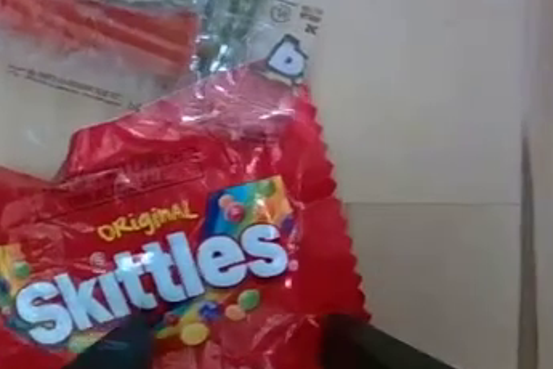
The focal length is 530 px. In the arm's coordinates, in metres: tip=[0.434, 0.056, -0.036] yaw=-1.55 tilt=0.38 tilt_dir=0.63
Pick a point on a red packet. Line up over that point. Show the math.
Red packet: at (185, 227)
Going straight down, the gripper lands at: (254, 343)
Error right in the image ≈ -0.010 m
Error up in the image ≈ 0.024 m
Image right, in the arm's axes = (cos(yaw), sin(yaw)) = (cos(-1.55), sin(-1.55)) = (0.021, -1.000)
Image up, in the arm's axes = (-sin(yaw), cos(yaw)) = (1.000, 0.021)
Move = error right × image right + error up × image up = -0.010 × (0.021, -1.000) + 0.024 × (1.000, 0.021) = (0.024, 0.011) m
Target = tip + move = (0.434, 0.056) + (0.024, 0.011) = (0.458, 0.067) m
Distance to move = √(0.024² + 0.011²) = 0.026 m
Lined up before moving (within 0.02 m)? 0.026 ≥ 0.02, so no
